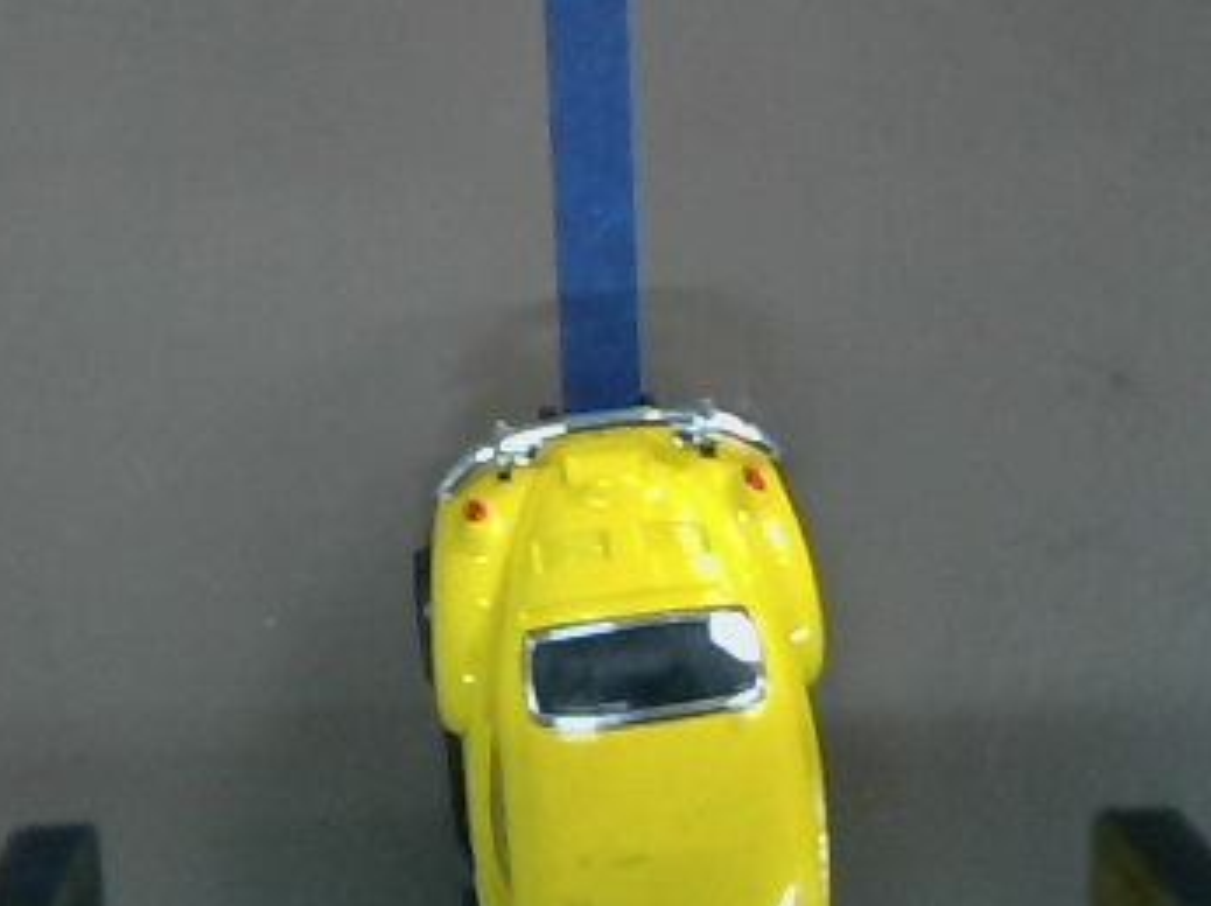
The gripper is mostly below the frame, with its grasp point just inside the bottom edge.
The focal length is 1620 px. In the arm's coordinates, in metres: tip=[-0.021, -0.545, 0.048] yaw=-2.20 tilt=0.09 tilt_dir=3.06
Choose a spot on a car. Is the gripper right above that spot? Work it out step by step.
Car: at (617, 578)
Where the gripper would land: (570, 777)
Gap right in the image ≈ 0.007 m
Gap up in the image ≈ 0.020 m
Image right, in the arm's axes = (cos(yaw), sin(yaw)) = (cos(-2.20), sin(-2.20)) = (-0.589, -0.808)
Image up, in the arm's axes = (-sin(yaw), cos(yaw)) = (0.808, -0.589)
Move = gap right × image right + gap up × image up = 0.007 × (-0.589, -0.808) + 0.020 × (0.808, -0.589) = (0.012, -0.017) m
Goal = tip + move = (-0.021, -0.545) + (0.012, -0.017) = (-0.009, -0.562) m
Length of the move = √(0.012² + (-0.017)²) = 0.021 m
Lined up (within 0.02 m)? 0.021 ≥ 0.02, so no
